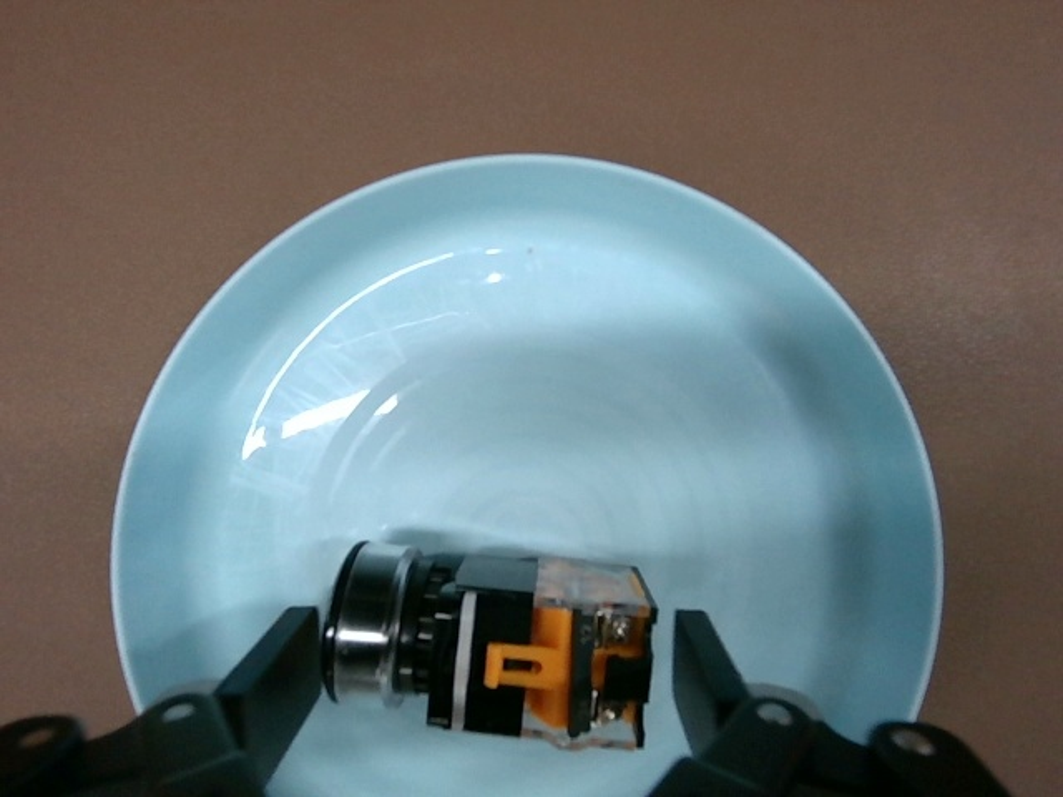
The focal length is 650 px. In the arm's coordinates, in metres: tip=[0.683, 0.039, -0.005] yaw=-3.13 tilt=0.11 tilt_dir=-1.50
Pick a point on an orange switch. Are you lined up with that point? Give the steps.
Orange switch: pixel (500, 656)
Going straight down, the gripper lands at: (496, 648)
Offset right in the image ~ 0.004 m
Offset up in the image ~ 0.012 m
Image right, in the arm's axes = (cos(yaw), sin(yaw)) = (cos(-3.13), sin(-3.13)) = (-1.000, -0.012)
Image up, in the arm's axes = (-sin(yaw), cos(yaw)) = (0.012, -1.000)
Move = offset right * image right + offset up * image up = 0.004 * (-1.000, -0.012) + 0.012 * (0.012, -1.000) = (-0.004, -0.012) m
Goal = tip + move = (0.683, 0.039) + (-0.004, -0.012) = (0.679, 0.027) m
Distance to move = sqrt((-0.004)**2 + (-0.012)**2) = 0.013 m
Lined up (within 0.02 m)? 0.013 < 0.02, so yes
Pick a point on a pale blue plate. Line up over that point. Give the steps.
Pale blue plate: pixel (500, 299)
Going straight down, the gripper lands at: (496, 648)
Offset right in the image ~ 0.004 m
Offset up in the image ~ 0.088 m
Image right, in the arm's axes = (cos(yaw), sin(yaw)) = (cos(-3.13), sin(-3.13)) = (-1.000, -0.012)
Image up, in the arm's axes = (-sin(yaw), cos(yaw)) = (0.012, -1.000)
Move = offset right * image right + offset up * image up = 0.004 * (-1.000, -0.012) + 0.088 * (0.012, -1.000) = (-0.003, -0.088) m
Goal = tip + move = (0.683, 0.039) + (-0.003, -0.088) = (0.680, -0.049) m
Distance to move = sqrt((-0.003)**2 + (-0.088)**2) = 0.088 m
Lined up to begin with (within 0.02 m)? 0.088 >= 0.02, so no
